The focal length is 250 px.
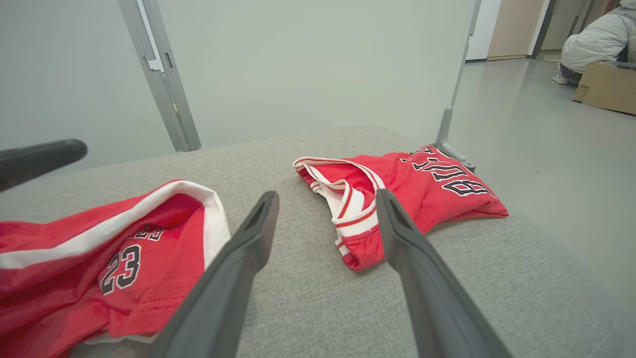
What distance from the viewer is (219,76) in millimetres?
656

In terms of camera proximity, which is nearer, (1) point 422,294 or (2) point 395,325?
(1) point 422,294

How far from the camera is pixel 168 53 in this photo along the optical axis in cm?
59.0

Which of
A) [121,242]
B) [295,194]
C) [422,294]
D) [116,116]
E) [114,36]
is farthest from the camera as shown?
[116,116]

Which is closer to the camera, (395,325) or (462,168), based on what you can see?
(395,325)

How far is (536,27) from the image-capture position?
3.009 m

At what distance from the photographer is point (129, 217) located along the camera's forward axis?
0.593 ft

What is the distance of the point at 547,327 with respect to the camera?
0.186 m

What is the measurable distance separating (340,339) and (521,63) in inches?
165.75

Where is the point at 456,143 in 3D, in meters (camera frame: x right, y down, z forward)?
(0.800, -0.211, 1.401)

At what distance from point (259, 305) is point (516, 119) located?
82.78 inches

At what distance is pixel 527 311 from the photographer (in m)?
0.196

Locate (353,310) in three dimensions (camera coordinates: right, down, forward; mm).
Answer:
(28, 104, 195)

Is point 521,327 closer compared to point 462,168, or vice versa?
point 521,327

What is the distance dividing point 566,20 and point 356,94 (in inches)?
166.44

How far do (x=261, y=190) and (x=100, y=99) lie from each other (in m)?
0.586

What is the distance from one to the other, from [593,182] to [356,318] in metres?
1.478

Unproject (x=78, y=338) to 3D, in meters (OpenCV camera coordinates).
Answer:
(-0.157, 0.104, 0.149)

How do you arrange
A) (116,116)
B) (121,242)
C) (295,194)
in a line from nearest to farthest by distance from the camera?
(121,242), (295,194), (116,116)

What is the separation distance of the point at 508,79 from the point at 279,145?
300.5cm

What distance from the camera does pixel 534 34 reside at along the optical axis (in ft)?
10.069

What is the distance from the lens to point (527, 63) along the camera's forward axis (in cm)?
307.9

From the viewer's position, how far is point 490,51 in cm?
304.4
